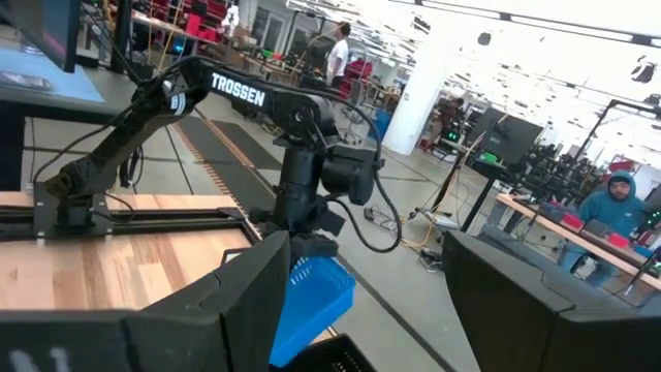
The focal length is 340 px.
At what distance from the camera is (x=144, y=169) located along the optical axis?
277.9cm

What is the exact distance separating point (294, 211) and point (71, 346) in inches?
17.05

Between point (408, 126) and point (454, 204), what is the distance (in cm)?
165.3

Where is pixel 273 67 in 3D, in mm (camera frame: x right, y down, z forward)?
(-978, -1879, 5196)

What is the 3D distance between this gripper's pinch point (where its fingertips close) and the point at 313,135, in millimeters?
350

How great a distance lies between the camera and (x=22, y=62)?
1.012 meters

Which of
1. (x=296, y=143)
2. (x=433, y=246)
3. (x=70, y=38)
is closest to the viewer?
(x=296, y=143)

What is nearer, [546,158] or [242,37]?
[546,158]

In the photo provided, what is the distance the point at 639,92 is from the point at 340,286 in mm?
4992

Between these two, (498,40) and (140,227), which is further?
(498,40)

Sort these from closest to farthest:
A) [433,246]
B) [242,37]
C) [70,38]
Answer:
[70,38], [433,246], [242,37]

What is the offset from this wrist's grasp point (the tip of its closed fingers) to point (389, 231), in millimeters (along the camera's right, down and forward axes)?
(549, 434, 3364)

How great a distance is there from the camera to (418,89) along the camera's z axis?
525.5 centimetres

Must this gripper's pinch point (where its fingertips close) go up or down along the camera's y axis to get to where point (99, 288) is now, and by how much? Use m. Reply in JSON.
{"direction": "down", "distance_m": 0.160}

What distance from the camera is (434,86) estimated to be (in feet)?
16.917

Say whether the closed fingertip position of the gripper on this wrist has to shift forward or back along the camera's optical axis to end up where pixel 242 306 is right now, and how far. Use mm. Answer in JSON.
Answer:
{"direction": "back", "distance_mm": 41}

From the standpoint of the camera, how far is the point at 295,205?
0.466m

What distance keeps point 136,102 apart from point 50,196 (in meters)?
0.372

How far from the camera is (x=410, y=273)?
9.309 ft

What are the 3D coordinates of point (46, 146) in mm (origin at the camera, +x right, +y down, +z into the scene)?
(-2214, -322, 2529)

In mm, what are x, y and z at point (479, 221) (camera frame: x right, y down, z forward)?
(1637, 379, 3794)

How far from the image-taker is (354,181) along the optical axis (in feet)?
1.448

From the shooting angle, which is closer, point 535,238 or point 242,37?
point 535,238

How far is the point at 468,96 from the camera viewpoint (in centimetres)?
517.4

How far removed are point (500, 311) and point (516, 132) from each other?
3.720 meters

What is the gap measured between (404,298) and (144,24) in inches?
187.75

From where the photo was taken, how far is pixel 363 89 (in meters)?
5.654
